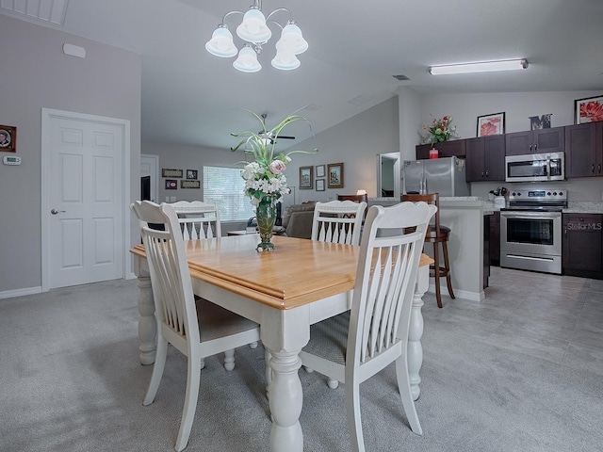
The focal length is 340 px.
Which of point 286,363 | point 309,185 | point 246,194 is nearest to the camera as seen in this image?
point 286,363

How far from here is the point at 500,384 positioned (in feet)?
5.82

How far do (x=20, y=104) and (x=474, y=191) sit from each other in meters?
6.28

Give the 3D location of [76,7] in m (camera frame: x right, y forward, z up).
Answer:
(-2.21, 3.33, 2.15)

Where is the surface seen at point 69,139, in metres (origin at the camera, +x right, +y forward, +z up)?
(-2.59, 3.78, 0.96)

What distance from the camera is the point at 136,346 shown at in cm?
226

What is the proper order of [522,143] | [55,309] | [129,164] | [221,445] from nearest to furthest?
[221,445] < [55,309] < [129,164] < [522,143]

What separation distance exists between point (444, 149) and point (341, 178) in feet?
8.03

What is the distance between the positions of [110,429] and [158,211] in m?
0.97

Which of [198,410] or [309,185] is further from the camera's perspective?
[309,185]

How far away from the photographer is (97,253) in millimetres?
4020

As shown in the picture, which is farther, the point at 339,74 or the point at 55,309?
the point at 339,74

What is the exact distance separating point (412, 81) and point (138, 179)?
4.47 metres

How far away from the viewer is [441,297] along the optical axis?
3352mm

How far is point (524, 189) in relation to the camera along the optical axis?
16.9 feet

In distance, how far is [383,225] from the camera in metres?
1.07

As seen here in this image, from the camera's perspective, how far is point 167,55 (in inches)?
172

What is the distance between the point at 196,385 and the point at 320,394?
0.65 m

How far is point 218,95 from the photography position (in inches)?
219

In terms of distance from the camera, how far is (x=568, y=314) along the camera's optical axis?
2.87 m

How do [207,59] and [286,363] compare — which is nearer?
[286,363]

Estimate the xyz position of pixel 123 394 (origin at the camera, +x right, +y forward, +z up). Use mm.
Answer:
(-887, 1692, -840)

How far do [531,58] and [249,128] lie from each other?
501 centimetres
